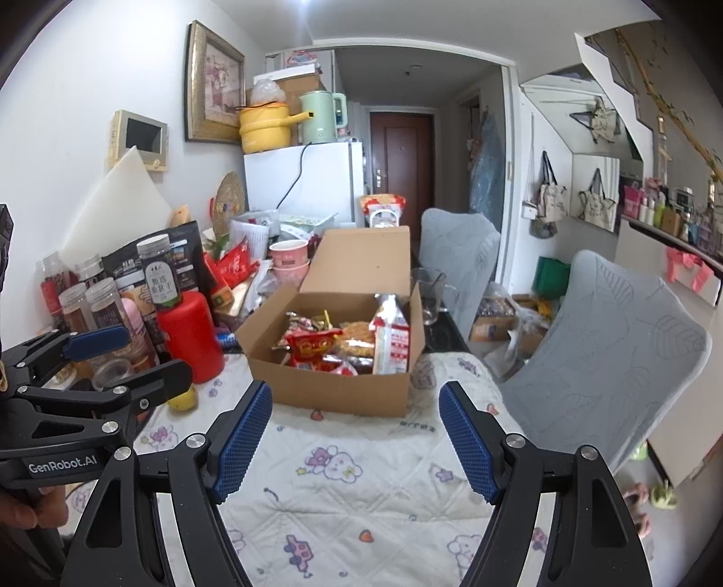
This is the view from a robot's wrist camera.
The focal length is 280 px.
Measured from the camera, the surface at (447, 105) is 267.1 centimeters away.
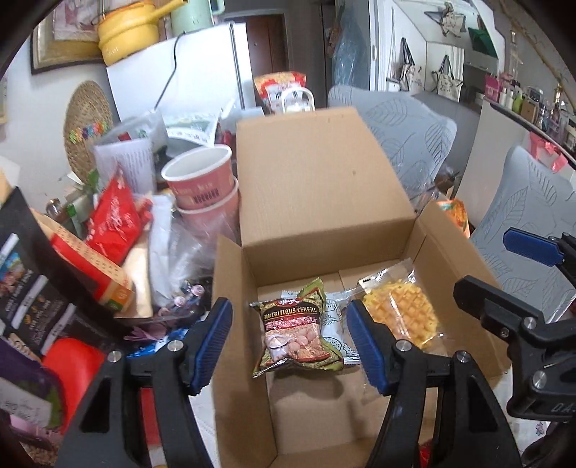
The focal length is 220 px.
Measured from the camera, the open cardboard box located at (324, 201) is 26.9 centimeters away.
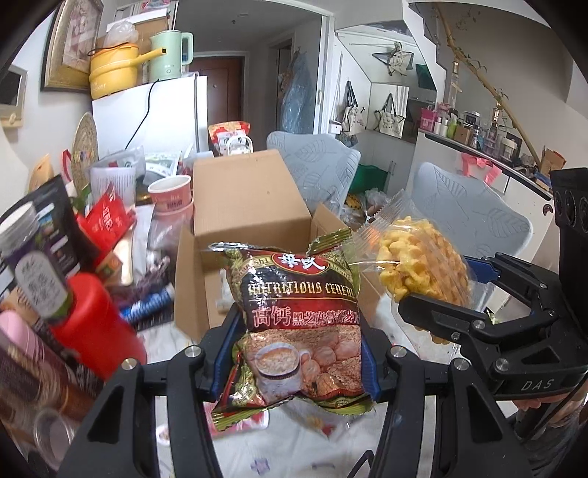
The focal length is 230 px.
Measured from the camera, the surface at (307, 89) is 169.5 centimeters away.
